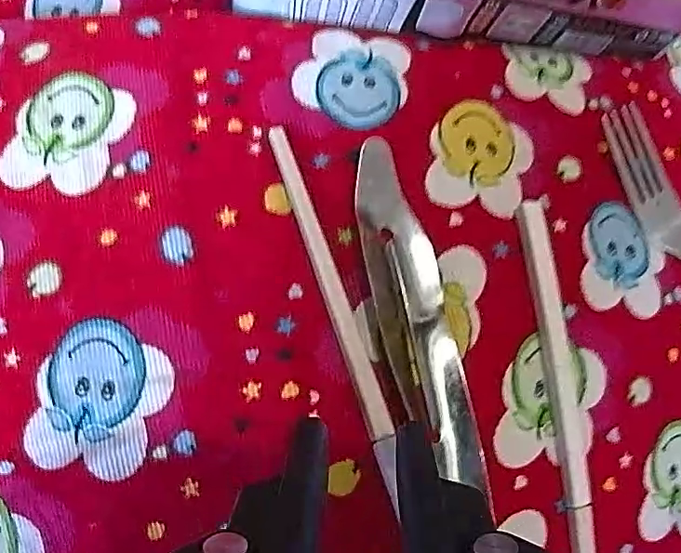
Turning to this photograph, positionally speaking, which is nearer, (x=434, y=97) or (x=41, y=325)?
(x=41, y=325)

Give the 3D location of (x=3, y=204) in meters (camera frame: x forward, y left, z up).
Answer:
(0.137, 0.092, 0.020)

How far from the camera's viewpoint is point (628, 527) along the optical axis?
5.70 inches

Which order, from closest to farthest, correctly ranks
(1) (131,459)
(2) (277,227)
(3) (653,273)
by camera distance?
(1) (131,459) < (2) (277,227) < (3) (653,273)

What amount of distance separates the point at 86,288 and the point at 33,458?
4.5 centimetres

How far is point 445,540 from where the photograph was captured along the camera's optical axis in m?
0.080

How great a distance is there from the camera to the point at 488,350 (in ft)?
0.500

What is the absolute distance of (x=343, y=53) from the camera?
172 mm

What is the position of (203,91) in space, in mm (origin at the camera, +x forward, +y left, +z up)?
(158, 40, 54)

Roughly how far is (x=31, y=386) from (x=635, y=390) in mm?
170

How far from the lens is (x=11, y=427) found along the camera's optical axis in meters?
0.122

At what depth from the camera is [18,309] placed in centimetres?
13.1

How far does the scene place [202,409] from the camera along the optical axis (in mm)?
134

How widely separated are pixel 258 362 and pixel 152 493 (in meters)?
0.042

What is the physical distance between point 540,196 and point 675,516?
4.44 inches

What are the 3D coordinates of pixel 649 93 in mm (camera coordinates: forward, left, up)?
(199, -123, 75)

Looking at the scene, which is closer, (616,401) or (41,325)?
(41,325)

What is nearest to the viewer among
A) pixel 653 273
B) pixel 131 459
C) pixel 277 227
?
pixel 131 459

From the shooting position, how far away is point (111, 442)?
0.415 ft

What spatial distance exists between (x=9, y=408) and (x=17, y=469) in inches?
0.60

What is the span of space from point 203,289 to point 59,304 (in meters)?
0.038

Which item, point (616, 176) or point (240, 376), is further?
point (616, 176)

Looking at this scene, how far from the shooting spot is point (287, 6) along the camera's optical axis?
0.558 feet
